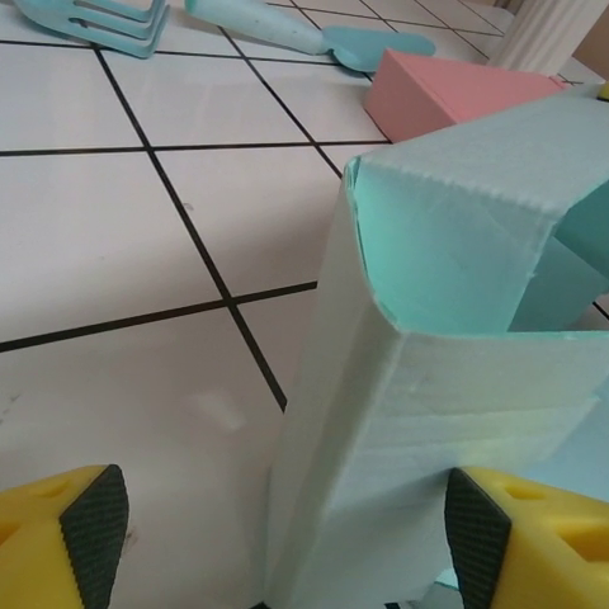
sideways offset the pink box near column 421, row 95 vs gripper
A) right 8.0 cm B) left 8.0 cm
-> A)
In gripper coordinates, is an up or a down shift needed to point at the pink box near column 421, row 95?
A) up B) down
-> A)
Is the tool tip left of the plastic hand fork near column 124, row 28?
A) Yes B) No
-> B)
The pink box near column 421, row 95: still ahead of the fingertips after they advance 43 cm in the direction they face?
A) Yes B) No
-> B)
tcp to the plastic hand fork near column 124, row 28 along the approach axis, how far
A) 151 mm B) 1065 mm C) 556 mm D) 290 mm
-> D)
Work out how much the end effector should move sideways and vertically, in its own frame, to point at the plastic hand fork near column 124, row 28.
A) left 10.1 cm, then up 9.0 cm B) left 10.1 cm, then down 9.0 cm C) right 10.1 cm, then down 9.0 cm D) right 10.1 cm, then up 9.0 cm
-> A)
